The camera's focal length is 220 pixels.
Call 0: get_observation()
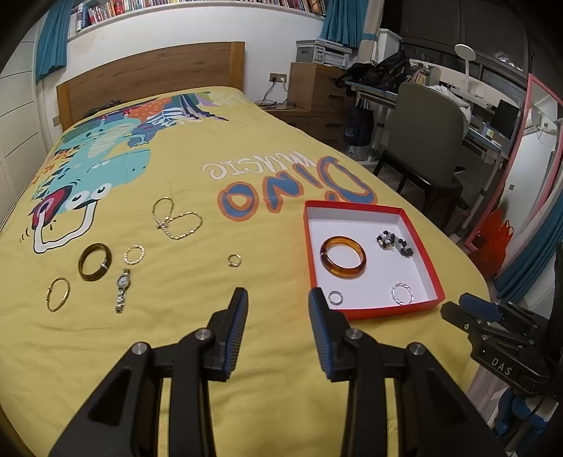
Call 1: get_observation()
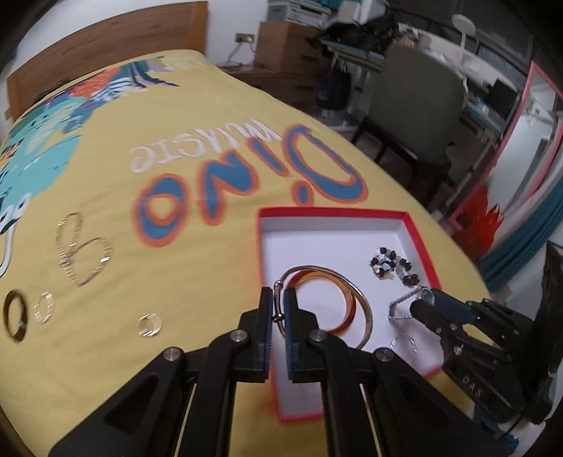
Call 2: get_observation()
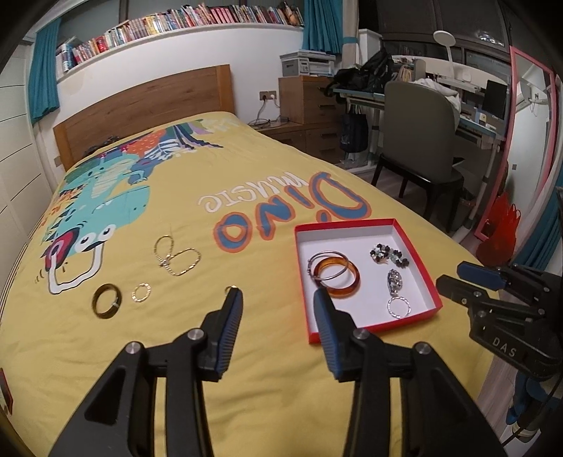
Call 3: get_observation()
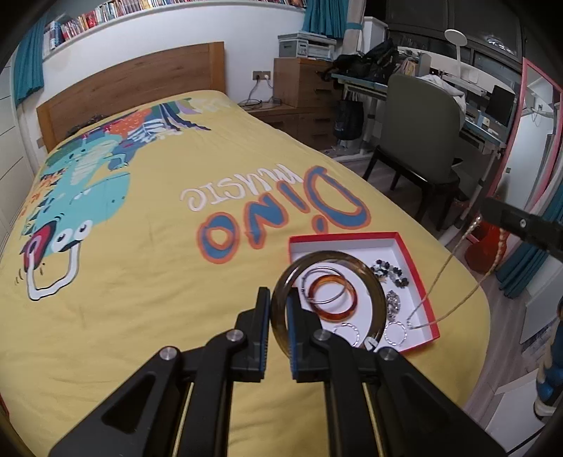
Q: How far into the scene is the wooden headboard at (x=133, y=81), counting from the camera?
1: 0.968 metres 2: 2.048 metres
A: 1
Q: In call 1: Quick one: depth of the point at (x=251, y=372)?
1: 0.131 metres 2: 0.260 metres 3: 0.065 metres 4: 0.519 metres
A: 3
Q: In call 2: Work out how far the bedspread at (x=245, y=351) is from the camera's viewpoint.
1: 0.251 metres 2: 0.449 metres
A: 1
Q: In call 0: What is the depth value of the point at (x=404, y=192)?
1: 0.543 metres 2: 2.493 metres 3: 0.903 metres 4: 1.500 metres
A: 4
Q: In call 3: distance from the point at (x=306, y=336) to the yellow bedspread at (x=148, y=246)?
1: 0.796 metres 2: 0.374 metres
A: 2
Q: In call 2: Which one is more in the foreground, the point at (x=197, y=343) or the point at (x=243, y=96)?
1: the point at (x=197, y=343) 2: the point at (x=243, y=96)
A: 1
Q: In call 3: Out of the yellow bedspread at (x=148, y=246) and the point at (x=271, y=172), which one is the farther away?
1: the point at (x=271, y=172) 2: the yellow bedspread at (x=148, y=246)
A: 1
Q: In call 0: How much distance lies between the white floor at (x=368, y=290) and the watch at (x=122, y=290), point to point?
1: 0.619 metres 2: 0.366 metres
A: 2
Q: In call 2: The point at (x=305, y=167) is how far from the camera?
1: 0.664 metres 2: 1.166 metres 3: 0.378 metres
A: 1
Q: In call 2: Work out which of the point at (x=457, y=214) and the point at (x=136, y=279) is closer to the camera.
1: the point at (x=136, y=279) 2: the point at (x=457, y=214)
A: 1
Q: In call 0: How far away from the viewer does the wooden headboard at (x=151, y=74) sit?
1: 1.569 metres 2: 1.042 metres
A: 2
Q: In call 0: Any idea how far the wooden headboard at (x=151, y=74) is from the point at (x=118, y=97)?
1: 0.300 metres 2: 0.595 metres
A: 1
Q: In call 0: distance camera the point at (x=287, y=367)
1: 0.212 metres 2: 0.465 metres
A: 1
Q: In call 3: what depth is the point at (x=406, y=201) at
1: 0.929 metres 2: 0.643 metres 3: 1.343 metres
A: 3
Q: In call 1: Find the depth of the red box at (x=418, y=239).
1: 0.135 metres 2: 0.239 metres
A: 2
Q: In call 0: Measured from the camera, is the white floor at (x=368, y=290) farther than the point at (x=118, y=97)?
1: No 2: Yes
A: 1
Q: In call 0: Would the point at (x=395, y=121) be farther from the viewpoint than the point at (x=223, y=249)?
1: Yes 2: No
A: 1
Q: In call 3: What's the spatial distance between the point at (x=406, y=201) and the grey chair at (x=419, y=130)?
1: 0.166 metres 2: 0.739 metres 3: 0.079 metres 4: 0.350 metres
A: 2
